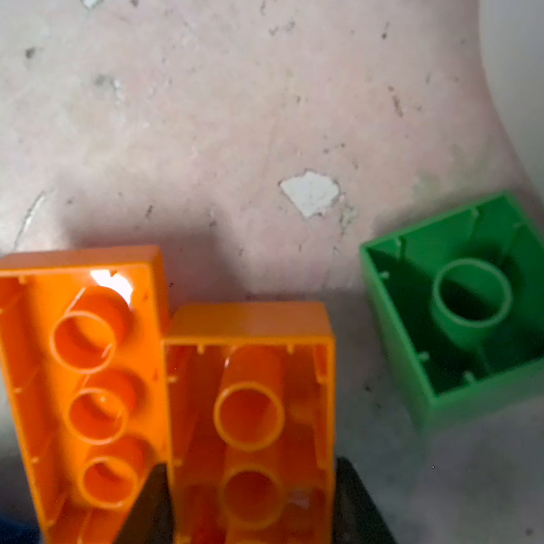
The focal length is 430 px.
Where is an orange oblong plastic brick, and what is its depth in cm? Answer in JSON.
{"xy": [254, 353], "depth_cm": 8.2}
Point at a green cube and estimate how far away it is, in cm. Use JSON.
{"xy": [492, 326], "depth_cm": 7.6}
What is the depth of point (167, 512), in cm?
8.3
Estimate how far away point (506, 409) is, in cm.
10.4
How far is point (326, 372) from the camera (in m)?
0.078
